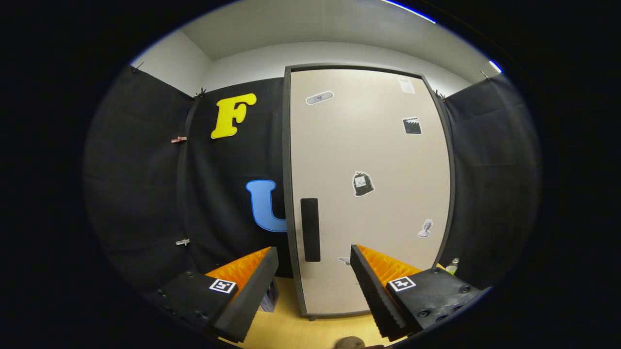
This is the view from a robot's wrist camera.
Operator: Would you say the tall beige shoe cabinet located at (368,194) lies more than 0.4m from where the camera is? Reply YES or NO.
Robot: NO.
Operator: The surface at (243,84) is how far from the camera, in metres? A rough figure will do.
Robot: It's about 0.79m away.
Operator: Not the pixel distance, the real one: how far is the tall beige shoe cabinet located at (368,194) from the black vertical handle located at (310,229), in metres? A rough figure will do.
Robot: Somewhere around 0.14m.
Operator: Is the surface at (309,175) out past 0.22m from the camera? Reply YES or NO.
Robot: YES.
